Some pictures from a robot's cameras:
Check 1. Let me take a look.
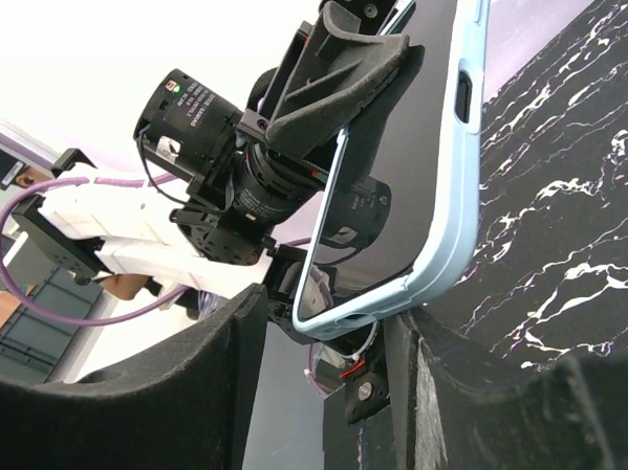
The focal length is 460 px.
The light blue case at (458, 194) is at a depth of 97 mm.
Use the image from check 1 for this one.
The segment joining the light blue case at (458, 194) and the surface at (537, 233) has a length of 353 mm.
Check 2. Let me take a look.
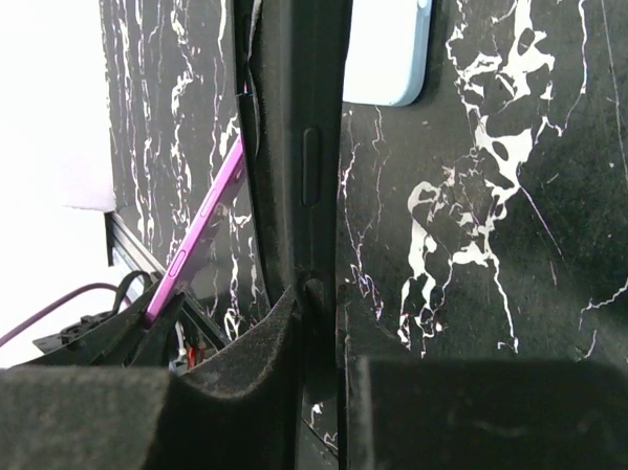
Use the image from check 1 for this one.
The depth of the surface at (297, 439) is 536 mm.
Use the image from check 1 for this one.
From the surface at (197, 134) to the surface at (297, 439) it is 395 mm.
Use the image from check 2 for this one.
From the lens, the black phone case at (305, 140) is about 87 mm away.
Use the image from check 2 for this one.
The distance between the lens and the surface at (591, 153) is 157 mm.
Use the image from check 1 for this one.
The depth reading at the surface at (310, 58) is 237 mm.
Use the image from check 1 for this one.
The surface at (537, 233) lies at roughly 404 mm from the camera.
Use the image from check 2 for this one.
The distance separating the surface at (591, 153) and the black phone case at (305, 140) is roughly 125 mm.
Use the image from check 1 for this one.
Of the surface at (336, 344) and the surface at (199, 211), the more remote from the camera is the surface at (336, 344).
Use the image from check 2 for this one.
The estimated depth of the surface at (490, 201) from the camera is 194 mm.
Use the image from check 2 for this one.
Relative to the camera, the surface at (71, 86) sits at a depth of 642 mm.
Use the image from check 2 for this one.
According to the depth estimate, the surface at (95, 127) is 675 mm from the camera.
